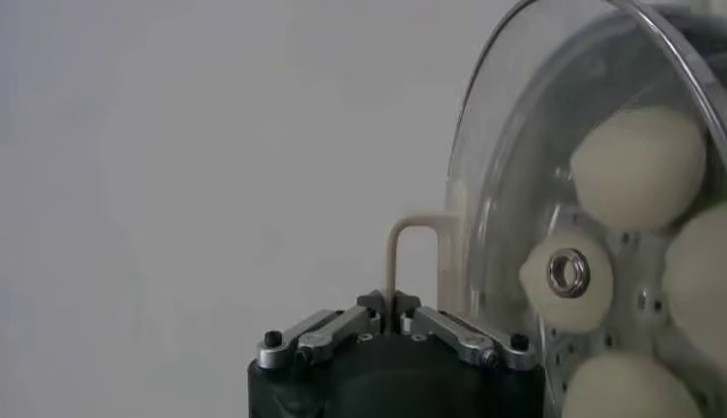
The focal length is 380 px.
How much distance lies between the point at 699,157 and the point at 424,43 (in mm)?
364

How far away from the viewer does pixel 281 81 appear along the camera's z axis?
509 mm

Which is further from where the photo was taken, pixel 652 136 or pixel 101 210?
pixel 101 210

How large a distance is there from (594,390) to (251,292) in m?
0.412

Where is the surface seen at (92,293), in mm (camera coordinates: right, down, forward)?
(-396, 114, 542)

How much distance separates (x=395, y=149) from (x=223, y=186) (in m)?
0.243

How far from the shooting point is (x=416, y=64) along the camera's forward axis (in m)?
0.504

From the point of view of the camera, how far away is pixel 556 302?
0.286 m

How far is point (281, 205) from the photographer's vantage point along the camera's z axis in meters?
0.513

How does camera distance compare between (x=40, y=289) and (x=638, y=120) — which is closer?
(x=638, y=120)

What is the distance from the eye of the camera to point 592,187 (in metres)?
0.260

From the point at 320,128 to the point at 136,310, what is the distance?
36.7 cm

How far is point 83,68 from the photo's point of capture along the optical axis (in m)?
0.545

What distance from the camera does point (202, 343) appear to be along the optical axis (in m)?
0.523

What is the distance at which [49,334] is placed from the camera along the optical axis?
0.555m

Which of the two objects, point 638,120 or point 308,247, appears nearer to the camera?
point 638,120

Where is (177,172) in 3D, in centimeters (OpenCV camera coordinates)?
(-26.3, -6.1, 52.8)
